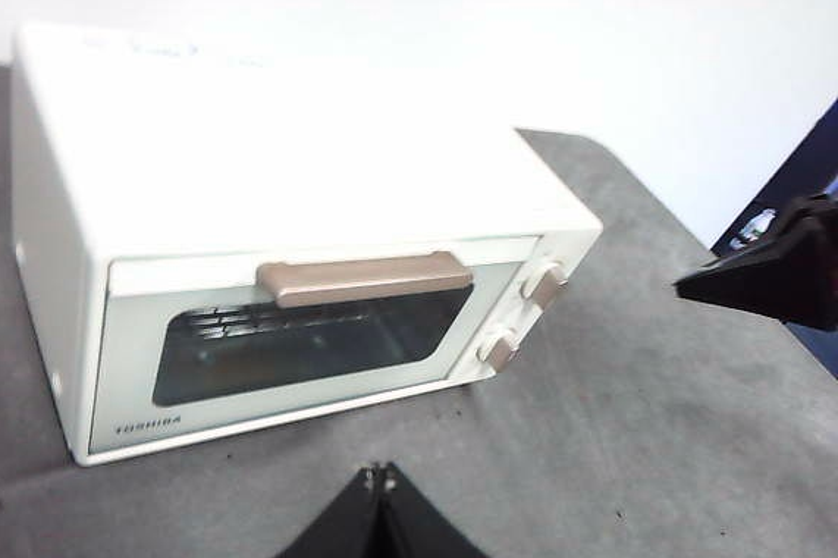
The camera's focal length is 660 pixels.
(1) Forward distance along the approach axis, fingertips to the brown handle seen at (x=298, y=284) in cm? Return JSON.
Solution: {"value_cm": 22.8}
(2) How far should the hand move laterally to line up with the brown handle in cm? Return JSON. Use signs: + is right.
Solution: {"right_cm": -4.3}
